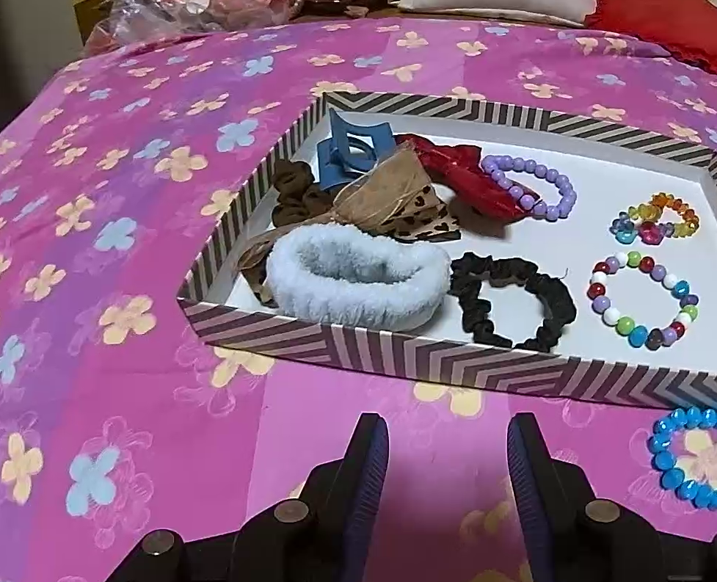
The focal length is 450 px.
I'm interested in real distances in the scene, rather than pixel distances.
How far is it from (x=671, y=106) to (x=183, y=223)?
1.695 ft

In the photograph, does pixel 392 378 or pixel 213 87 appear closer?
pixel 392 378

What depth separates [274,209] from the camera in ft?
0.904

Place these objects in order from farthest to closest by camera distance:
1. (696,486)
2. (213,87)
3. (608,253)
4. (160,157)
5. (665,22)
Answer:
(665,22) > (213,87) > (160,157) > (608,253) > (696,486)

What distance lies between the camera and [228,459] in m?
0.191

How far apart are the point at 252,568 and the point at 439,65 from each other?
1.553ft

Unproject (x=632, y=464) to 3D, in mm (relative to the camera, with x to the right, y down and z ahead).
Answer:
(119, 78, 163)

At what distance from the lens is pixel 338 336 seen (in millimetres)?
188

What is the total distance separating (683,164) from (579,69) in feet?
0.798

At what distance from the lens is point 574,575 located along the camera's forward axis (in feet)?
0.183

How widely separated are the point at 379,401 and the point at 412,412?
0.054 feet

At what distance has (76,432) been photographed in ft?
0.672

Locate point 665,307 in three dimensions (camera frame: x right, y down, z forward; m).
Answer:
(0.173, 0.008, 0.214)

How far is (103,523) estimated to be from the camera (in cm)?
17.1

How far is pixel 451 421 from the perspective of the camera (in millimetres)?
191

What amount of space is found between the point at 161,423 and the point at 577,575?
0.202 m

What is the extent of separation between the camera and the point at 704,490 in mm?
139

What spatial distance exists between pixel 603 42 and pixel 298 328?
56.4 centimetres

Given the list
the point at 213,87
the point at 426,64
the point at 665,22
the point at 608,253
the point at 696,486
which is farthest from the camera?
the point at 665,22

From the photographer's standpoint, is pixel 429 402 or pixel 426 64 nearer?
pixel 429 402

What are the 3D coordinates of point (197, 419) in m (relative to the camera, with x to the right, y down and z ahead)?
(-0.081, 0.060, 0.205)

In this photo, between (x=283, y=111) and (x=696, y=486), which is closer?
(x=696, y=486)

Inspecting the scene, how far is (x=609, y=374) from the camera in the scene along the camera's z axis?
16.1cm
